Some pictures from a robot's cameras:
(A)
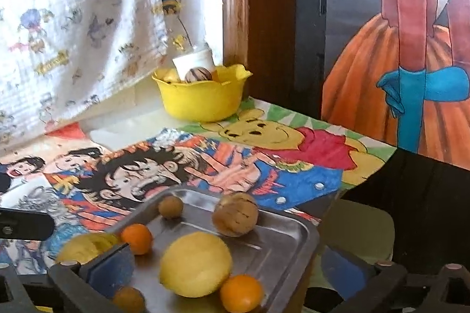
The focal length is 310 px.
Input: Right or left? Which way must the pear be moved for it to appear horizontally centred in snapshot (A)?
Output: right
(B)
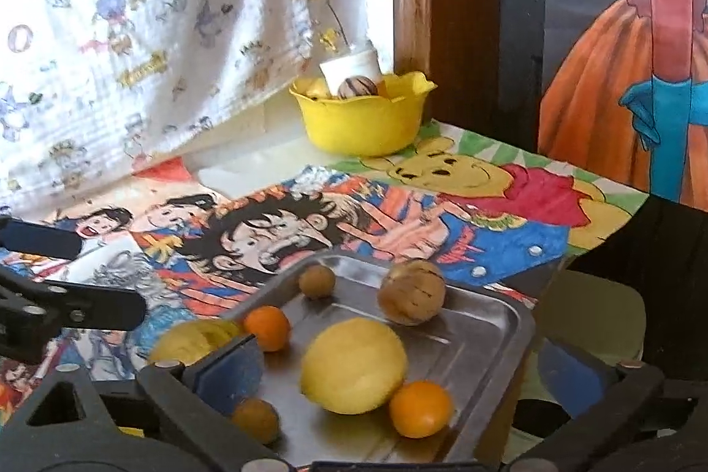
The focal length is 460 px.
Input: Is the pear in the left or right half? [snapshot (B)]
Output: left
